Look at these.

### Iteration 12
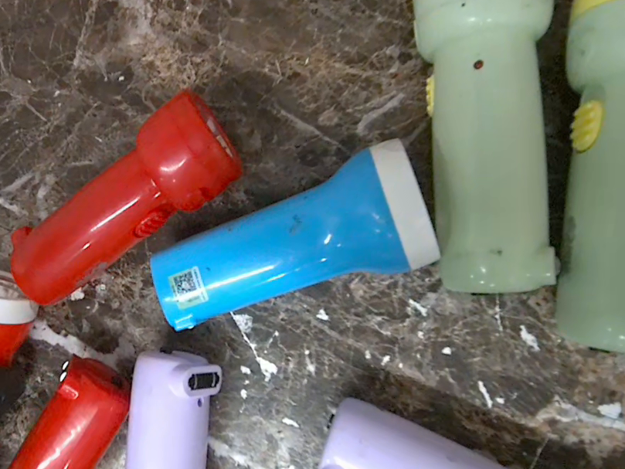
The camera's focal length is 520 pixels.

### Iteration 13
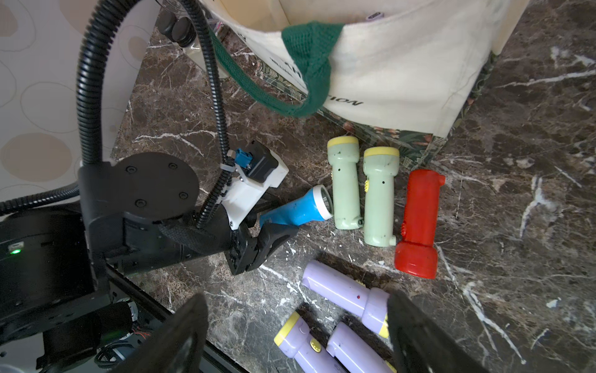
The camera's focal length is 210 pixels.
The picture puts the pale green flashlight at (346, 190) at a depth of 0.287 meters.
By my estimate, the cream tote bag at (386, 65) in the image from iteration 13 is 0.136 meters from the camera.
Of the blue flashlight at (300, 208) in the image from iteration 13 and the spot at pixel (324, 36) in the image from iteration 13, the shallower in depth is the spot at pixel (324, 36) in the image from iteration 13.
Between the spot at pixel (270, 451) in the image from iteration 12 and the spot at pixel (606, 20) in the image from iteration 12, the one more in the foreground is the spot at pixel (606, 20) in the image from iteration 12.
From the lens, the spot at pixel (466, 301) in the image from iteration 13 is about 0.253 meters away.
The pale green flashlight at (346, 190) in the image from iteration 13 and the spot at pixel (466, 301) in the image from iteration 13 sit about 0.190 meters from each other.
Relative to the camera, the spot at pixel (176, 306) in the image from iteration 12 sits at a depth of 0.223 meters.
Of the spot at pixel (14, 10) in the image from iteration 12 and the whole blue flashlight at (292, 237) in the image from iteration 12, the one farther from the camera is the spot at pixel (14, 10) in the image from iteration 12.
